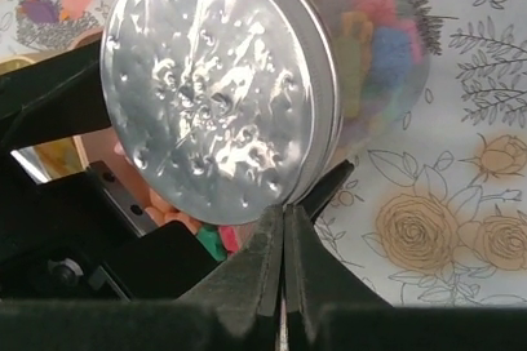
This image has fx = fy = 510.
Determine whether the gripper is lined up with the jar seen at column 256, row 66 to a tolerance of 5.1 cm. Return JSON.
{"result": true}

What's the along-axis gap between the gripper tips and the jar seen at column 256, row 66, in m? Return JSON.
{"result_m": 0.026}

